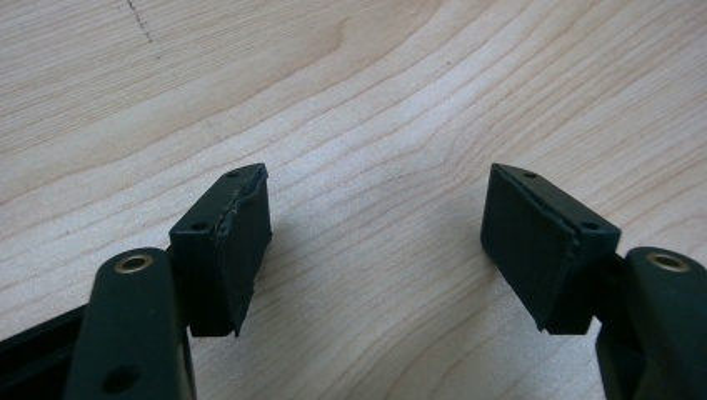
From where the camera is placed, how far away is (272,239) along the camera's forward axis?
0.343 ft

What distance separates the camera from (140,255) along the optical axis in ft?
0.216

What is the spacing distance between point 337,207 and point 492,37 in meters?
0.096

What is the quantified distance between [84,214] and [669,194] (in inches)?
7.09

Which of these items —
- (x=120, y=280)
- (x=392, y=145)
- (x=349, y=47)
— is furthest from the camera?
(x=349, y=47)

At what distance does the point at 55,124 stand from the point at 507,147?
0.500ft

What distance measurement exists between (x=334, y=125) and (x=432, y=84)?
0.040 meters

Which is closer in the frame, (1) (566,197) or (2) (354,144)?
(1) (566,197)

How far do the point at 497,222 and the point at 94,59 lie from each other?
0.153m

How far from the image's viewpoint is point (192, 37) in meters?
0.141

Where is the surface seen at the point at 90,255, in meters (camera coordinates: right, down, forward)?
(-0.074, 0.016, 0.102)

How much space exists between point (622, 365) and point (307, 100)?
111mm

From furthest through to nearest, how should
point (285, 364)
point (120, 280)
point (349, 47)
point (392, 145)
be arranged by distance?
point (349, 47)
point (392, 145)
point (285, 364)
point (120, 280)

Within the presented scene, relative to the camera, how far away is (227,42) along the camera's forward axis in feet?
0.458

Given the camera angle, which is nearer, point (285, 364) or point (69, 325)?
point (69, 325)

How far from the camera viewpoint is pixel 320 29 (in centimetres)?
14.4

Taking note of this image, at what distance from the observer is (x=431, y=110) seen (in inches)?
4.96

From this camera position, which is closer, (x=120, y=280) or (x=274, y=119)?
(x=120, y=280)

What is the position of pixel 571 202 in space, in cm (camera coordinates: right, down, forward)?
(4.6, 0.1, 7.5)

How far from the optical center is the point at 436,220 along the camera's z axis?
0.108 meters

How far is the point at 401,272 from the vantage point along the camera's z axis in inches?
3.96

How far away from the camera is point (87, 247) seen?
0.337 ft

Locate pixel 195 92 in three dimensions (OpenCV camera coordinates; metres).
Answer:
(-0.056, -0.038, 0.129)
